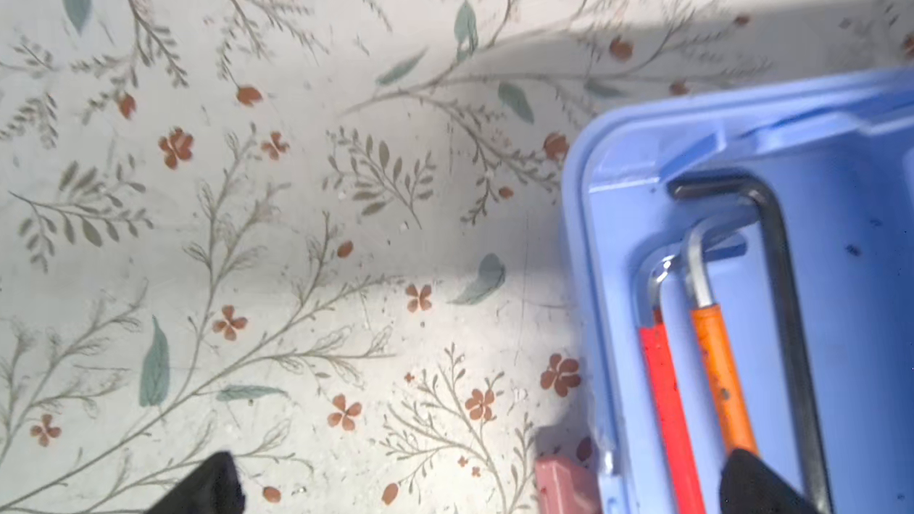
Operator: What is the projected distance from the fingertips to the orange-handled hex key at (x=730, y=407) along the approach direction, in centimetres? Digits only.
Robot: 7.9
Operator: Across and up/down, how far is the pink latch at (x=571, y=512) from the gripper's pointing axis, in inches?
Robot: right 1.6, down 4.3
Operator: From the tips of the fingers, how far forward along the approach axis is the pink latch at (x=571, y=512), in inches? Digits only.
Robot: 2.5
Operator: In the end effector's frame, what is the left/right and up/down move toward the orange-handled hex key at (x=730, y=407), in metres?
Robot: right 0.104, down 0.071
